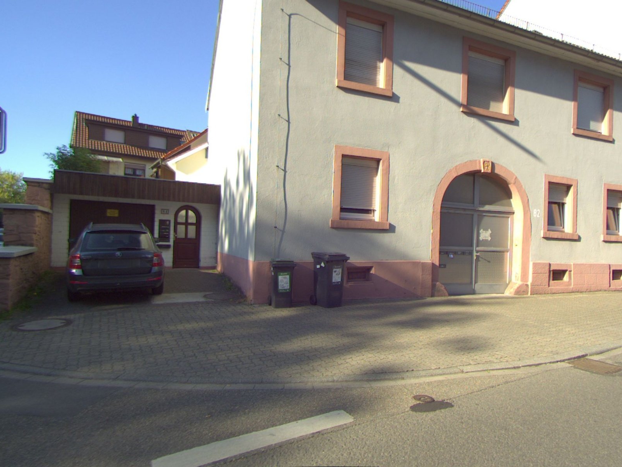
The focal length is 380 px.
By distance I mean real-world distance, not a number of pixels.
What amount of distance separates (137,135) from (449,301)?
105 feet

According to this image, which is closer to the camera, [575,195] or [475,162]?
[475,162]

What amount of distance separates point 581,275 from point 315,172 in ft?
29.1

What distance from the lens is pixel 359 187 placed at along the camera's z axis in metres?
8.88

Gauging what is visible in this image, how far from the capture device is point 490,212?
407 inches

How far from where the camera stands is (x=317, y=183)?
8.31 metres

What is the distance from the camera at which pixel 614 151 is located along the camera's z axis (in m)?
11.5

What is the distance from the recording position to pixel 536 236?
10.5 meters

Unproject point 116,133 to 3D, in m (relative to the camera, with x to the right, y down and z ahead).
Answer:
(-15.79, -7.82, 32.41)

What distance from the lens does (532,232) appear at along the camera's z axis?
1045 cm

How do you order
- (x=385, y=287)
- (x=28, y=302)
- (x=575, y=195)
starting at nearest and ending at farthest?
1. (x=28, y=302)
2. (x=385, y=287)
3. (x=575, y=195)

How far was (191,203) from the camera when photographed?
13.2 metres

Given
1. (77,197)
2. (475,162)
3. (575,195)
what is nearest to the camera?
(475,162)

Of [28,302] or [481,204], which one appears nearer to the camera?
[28,302]

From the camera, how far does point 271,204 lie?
26.2 ft

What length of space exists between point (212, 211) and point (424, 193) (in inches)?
287

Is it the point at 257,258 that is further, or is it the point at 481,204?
the point at 481,204

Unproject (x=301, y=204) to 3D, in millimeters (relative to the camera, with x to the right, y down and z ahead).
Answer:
(-190, -591, 8220)

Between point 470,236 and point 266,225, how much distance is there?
18.6ft

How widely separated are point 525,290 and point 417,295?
12.3ft

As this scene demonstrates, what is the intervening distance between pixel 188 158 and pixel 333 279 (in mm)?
10962

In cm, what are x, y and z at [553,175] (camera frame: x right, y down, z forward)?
(709, -163, 1073)

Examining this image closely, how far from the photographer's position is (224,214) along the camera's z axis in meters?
11.2
